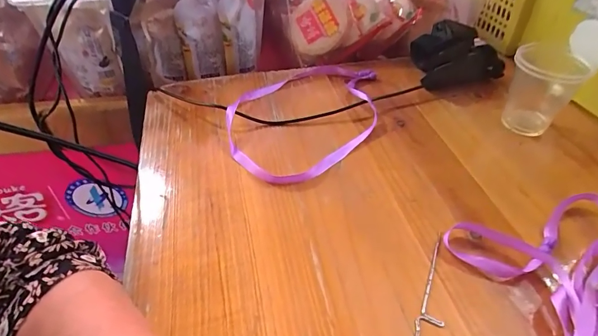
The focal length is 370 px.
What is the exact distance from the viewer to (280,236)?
28.8 centimetres

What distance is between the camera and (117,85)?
1.614 feet

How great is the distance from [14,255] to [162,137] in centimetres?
19.0

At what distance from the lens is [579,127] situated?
0.42 metres

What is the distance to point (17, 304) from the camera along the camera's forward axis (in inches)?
8.10

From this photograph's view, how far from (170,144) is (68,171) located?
0.29 meters

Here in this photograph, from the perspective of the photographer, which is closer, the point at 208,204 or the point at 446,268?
the point at 446,268

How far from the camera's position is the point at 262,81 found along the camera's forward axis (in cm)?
46.4

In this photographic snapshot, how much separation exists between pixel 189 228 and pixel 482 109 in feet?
1.14

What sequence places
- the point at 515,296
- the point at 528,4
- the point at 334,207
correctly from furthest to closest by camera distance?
the point at 528,4
the point at 334,207
the point at 515,296

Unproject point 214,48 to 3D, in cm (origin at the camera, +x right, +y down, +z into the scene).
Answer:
(-11.4, -16.2, 49.7)

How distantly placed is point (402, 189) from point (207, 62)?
12.89 inches

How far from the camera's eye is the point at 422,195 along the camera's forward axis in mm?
323

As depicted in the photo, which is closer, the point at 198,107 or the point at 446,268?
the point at 446,268

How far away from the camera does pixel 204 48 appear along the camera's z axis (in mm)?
492

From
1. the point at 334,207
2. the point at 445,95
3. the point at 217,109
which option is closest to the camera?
the point at 334,207

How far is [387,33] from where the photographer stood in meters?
0.52

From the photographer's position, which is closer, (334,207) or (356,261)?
(356,261)

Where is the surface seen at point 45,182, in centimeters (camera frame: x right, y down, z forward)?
(-39.3, 2.3, 57.0)

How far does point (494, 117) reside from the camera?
0.42 m

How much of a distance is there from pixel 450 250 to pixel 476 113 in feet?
0.70

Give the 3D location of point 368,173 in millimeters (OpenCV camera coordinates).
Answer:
(64, 5, 340)
